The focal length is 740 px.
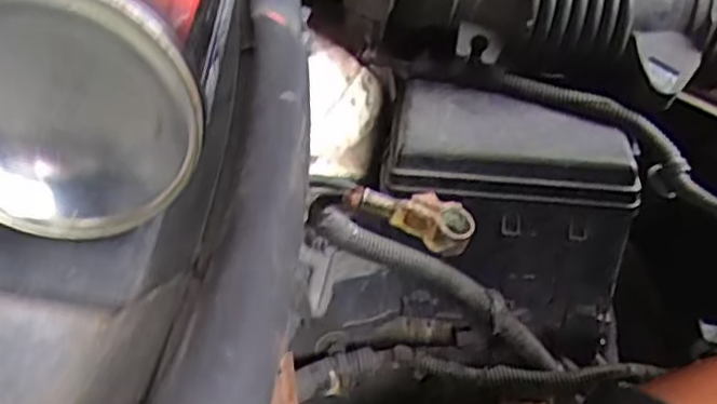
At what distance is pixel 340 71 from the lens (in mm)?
462

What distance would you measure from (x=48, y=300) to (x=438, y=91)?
1.077 feet

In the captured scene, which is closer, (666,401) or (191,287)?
(191,287)

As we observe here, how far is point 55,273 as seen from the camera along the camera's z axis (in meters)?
0.175

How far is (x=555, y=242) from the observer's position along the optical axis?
42.0 centimetres

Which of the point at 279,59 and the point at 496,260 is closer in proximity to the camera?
the point at 279,59

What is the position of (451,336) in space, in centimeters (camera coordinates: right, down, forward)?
(6.5, 9.4, 51.3)

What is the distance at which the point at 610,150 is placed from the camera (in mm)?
402

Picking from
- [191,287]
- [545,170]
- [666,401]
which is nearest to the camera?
[191,287]

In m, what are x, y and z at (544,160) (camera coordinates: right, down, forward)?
(0.102, -0.023, 0.403)

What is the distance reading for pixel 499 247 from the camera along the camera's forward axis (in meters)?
0.428

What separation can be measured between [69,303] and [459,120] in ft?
0.984

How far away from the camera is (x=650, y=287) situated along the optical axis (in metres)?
0.655

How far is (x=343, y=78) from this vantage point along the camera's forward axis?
462mm

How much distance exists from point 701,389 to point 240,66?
24.3 cm

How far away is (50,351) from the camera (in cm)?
16.0

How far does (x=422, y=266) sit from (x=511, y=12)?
161mm

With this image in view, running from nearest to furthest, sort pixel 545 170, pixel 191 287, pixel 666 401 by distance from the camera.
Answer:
pixel 191 287, pixel 666 401, pixel 545 170

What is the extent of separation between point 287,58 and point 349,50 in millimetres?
268

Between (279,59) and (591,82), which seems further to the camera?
(591,82)

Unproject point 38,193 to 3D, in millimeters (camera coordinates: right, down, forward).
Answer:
(-76, -2, 176)

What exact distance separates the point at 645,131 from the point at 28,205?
13.72 inches

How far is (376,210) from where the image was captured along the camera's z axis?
353 mm
